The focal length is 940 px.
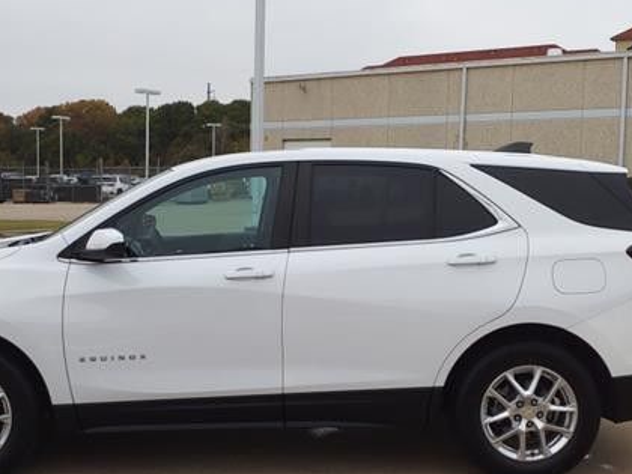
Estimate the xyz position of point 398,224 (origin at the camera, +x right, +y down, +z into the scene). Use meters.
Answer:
(0.42, -0.06, 4.84)

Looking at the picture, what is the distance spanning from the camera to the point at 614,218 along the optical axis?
4985 millimetres

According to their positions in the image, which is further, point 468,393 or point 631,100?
point 631,100

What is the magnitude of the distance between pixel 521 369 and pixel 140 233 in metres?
2.04

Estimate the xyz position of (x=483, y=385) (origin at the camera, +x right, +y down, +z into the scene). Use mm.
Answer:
(836, 745, 4735)

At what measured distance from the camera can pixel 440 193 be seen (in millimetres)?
4908

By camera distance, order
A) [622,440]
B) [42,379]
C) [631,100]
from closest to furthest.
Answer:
[42,379] < [622,440] < [631,100]

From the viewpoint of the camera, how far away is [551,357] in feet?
15.6

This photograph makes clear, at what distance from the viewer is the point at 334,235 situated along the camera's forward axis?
4.79 metres

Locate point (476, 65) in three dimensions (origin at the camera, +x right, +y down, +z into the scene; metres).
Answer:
(7.15, -7.67, 43.02)

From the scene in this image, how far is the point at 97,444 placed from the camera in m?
5.43

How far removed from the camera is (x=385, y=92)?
148 ft

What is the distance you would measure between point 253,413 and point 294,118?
43630 millimetres

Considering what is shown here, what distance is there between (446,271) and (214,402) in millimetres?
1327

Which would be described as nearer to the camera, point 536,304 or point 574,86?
point 536,304

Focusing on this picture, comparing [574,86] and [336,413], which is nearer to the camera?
[336,413]

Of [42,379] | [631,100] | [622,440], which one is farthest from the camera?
[631,100]

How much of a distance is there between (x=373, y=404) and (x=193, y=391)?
2.98ft

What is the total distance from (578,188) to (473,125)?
38851 mm

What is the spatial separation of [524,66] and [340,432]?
38.4 meters

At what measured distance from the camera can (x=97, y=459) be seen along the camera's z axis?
515cm

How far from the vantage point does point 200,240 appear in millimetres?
4775

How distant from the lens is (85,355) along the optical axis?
4576mm
